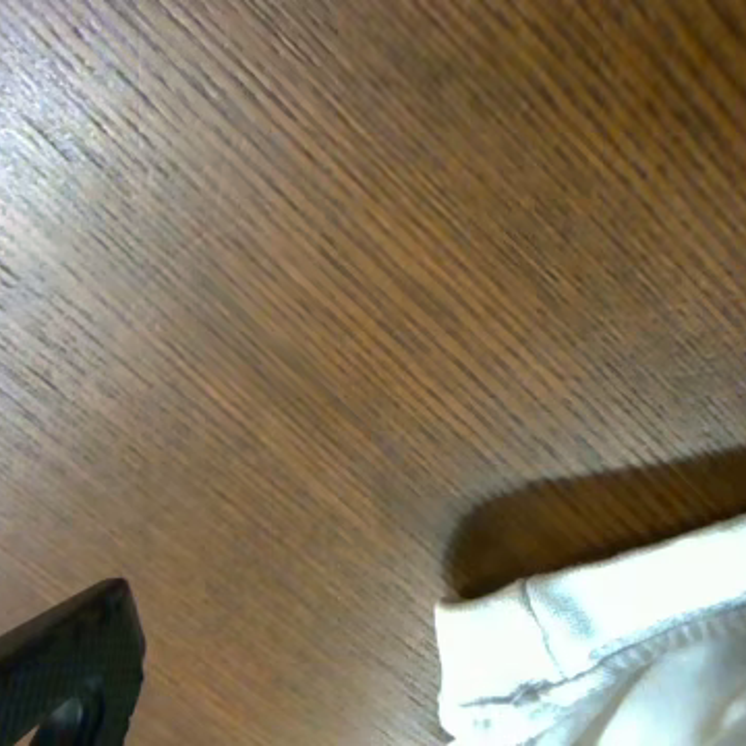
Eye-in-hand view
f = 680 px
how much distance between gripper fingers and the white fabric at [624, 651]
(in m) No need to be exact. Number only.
0.04
